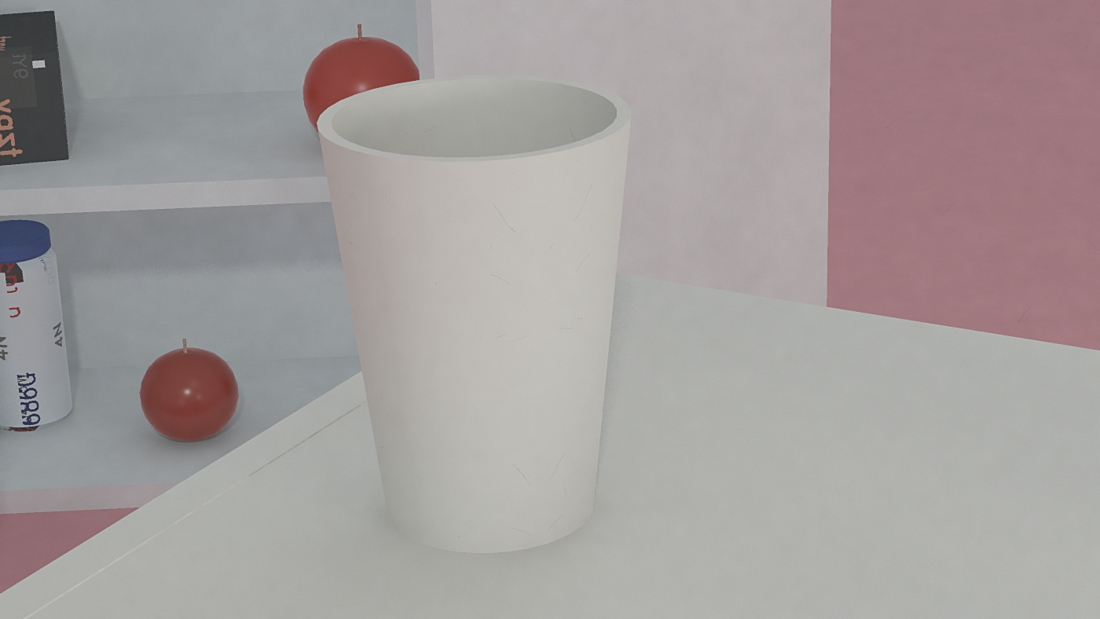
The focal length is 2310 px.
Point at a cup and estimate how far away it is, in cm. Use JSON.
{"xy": [482, 295], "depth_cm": 47.2}
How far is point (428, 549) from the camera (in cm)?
50.3
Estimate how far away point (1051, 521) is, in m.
0.51
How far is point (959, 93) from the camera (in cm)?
247.2
